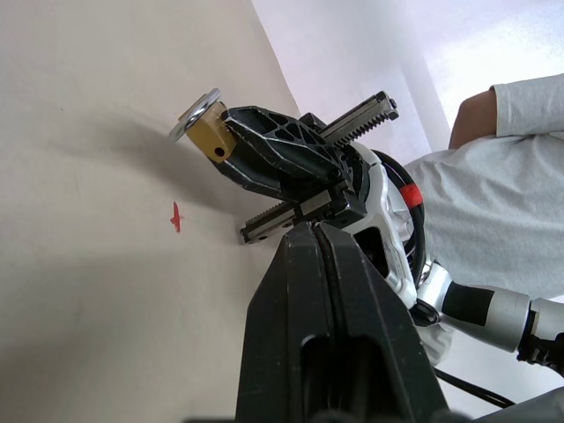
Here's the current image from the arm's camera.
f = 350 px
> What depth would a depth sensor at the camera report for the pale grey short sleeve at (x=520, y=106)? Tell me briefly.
0.674m.
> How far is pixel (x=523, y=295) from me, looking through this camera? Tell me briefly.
Depth: 0.321m.
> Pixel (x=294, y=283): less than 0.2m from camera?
yes
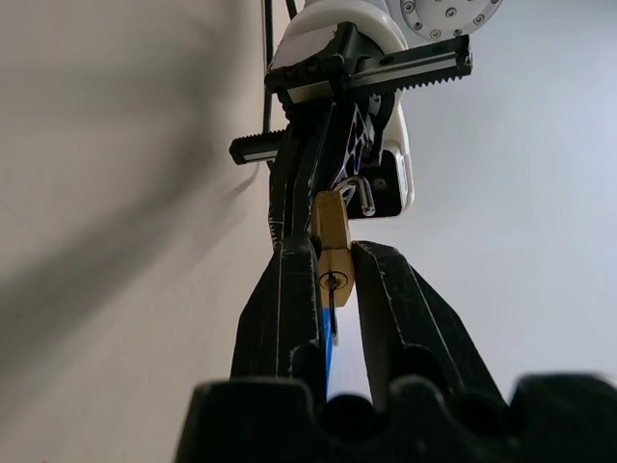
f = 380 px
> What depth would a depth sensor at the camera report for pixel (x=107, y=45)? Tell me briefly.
0.132m.
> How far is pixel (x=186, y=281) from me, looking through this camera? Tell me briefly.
Depth: 0.207m.
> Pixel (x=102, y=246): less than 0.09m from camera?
no
